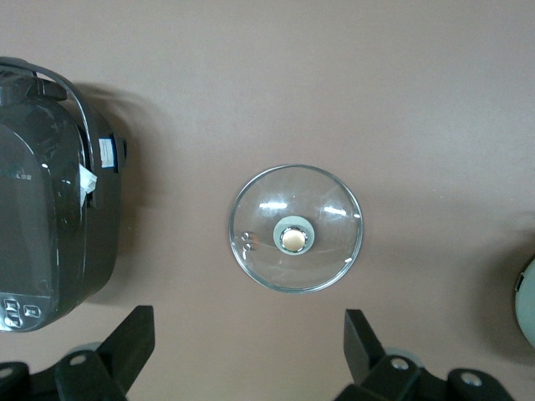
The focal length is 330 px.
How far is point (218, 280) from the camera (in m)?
0.62
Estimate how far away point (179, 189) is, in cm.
59.6
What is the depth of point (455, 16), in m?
0.52
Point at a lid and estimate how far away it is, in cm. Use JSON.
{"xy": [296, 225], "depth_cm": 55.2}
